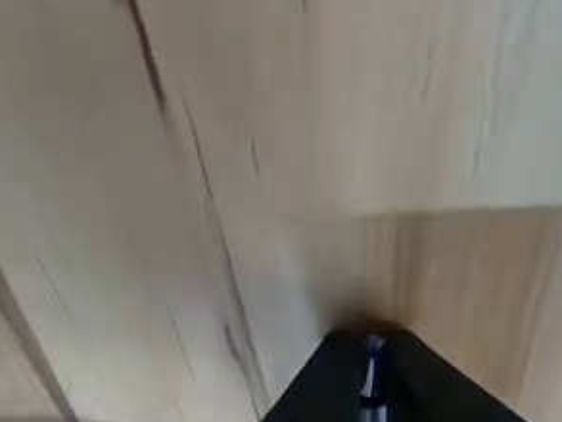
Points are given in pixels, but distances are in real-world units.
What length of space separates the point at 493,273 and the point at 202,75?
5.7 centimetres

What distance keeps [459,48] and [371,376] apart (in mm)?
48

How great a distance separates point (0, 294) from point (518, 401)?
100 millimetres

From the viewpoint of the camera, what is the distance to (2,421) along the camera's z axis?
0.13 meters

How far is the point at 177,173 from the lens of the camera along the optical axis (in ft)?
0.30

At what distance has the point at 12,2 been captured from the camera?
7.7cm

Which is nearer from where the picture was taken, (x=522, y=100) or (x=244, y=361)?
(x=522, y=100)

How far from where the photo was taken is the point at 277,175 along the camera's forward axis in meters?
0.09

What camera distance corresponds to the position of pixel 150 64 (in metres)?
0.08

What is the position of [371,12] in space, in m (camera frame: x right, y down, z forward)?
(0.011, -0.024, 0.077)

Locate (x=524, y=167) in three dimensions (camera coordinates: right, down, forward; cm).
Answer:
(3.6, -0.6, 8.9)

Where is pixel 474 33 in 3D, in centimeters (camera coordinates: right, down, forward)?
(2.4, -2.2, 7.8)

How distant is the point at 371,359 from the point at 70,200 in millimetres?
51

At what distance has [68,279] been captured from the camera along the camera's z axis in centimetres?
10.3

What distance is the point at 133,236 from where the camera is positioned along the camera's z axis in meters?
0.10

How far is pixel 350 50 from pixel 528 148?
0.098 ft

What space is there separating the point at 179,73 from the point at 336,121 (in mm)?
22

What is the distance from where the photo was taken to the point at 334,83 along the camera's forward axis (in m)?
0.08

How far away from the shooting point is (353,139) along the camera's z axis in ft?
0.28

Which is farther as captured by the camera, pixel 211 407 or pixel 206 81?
pixel 211 407
